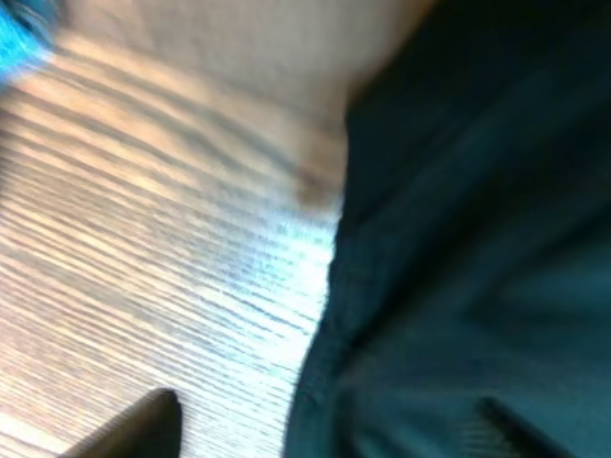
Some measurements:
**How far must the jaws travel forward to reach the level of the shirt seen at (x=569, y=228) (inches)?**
about 0.9 inches

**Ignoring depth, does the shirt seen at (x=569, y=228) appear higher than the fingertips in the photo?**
yes

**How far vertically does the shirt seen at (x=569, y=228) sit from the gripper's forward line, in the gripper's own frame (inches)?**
up 1.2 inches

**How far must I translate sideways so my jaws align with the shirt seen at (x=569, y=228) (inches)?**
right 2.0 inches

